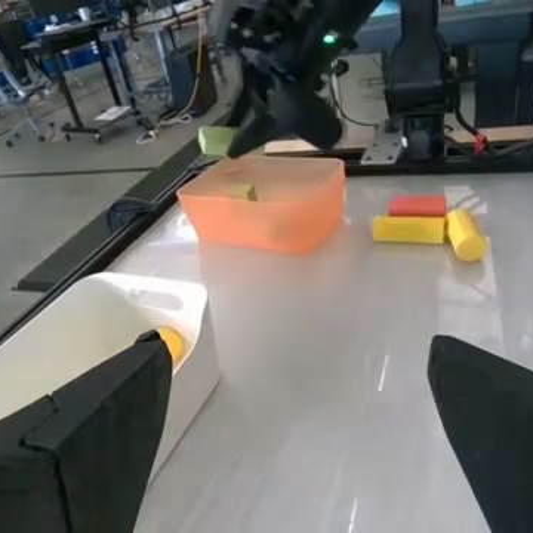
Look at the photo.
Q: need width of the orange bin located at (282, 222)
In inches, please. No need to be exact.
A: 8 in.
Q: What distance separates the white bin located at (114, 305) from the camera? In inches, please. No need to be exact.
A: 18 in.
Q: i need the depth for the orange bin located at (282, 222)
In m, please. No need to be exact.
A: 0.56 m.
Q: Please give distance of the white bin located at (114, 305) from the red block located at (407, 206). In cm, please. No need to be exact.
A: 34 cm.
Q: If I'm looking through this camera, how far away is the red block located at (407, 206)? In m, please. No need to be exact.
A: 0.56 m.
